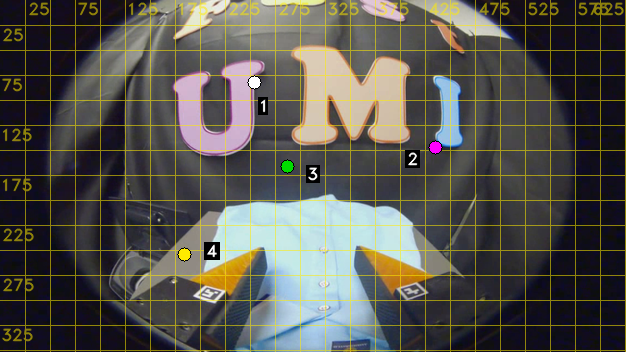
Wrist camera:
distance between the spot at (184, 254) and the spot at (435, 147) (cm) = 64
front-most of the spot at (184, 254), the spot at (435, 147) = spot at (184, 254)
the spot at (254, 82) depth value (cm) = 36
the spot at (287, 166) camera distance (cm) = 44
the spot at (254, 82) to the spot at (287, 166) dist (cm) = 25
